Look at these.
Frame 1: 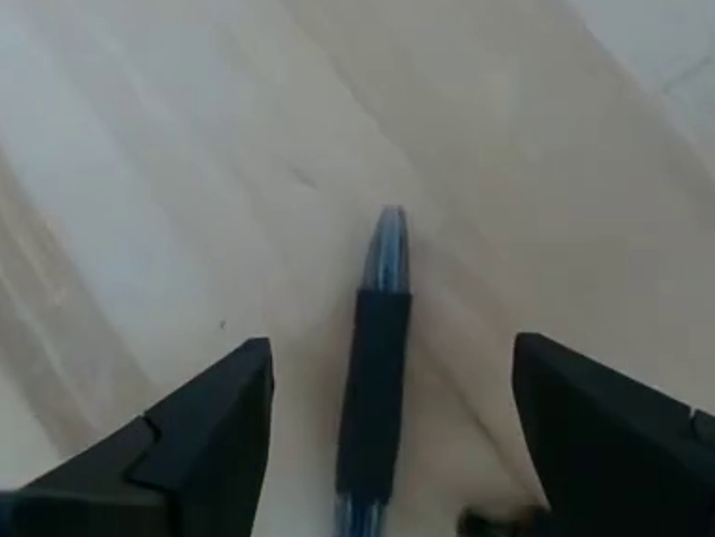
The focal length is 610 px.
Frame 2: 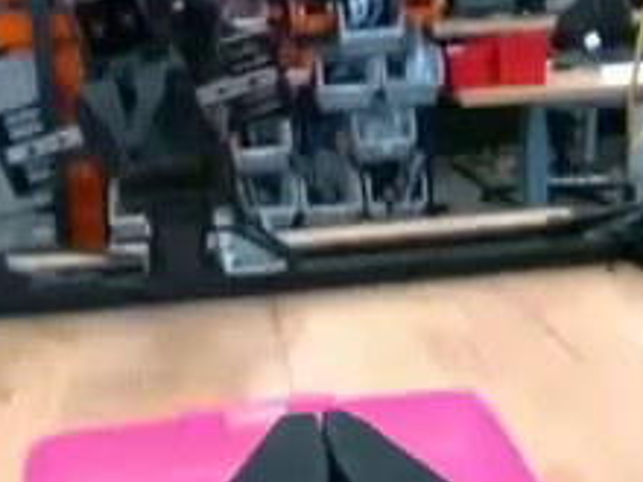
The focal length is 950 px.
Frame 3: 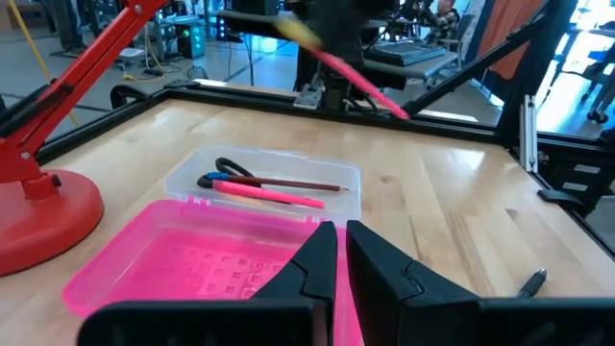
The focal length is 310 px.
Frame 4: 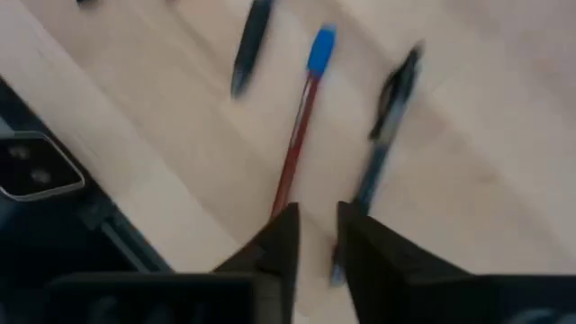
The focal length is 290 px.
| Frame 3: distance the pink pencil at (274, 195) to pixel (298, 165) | 0.084 m |
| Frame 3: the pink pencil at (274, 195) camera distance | 0.374 m |
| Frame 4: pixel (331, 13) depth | 0.154 m |
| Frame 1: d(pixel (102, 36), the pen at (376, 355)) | 0.085 m |
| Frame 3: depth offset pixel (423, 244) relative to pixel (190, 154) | -0.132 m |
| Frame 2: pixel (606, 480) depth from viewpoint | 0.464 m |
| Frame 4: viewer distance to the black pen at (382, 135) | 0.157 m |
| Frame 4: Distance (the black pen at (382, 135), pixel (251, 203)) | 0.082 m |
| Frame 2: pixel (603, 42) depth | 2.570 m |
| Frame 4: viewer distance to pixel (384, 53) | 0.153 m |
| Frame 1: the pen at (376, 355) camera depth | 0.114 m |
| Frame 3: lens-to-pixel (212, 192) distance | 0.383 m |
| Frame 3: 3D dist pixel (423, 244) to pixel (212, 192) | 0.256 m |
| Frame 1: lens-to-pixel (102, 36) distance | 0.120 m |
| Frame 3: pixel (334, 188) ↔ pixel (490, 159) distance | 0.338 m |
